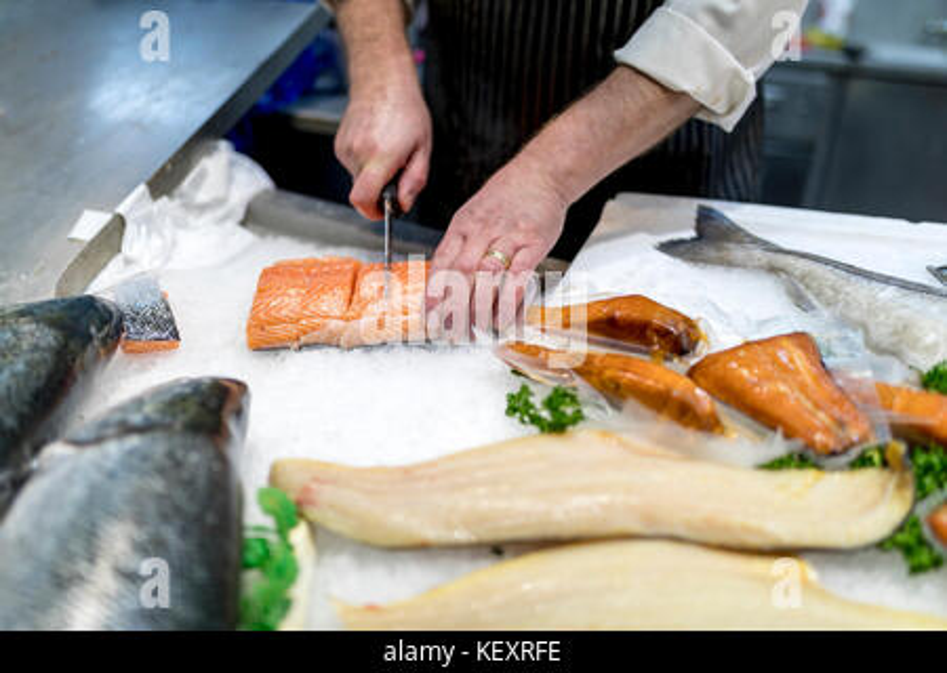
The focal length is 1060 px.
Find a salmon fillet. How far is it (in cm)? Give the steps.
Position in the image: (636, 383)
Edges: (508, 343), (722, 425)
Size in the image = √((722 − 508)² + (425 − 343)²) = 229 px
True size ≈ 16.5 cm
Depth = focal length × true size / size in the image = 1060 × 16.5 / 229 = 76.4 cm
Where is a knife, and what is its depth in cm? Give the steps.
Position in the image: (390, 215)
Edges: (386, 295), (398, 171)
Size in the image = √((398 − 386)² + (295 − 171)²) = 125 px
True size ≈ 11.6 cm
Depth = focal length × true size / size in the image = 1060 × 11.6 / 125 = 98.4 cm
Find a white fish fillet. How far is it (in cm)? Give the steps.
Position in the image: (592, 495)
Edges: (270, 476), (908, 501)
Size in the image = √((908 − 270)² + (501 − 476)²) = 638 px
True size ≈ 41.9 cm
Depth = focal length × true size / size in the image = 1060 × 41.9 / 638 = 69.6 cm
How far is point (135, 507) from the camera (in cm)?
63.6
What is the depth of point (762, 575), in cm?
67.1
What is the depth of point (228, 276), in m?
1.02
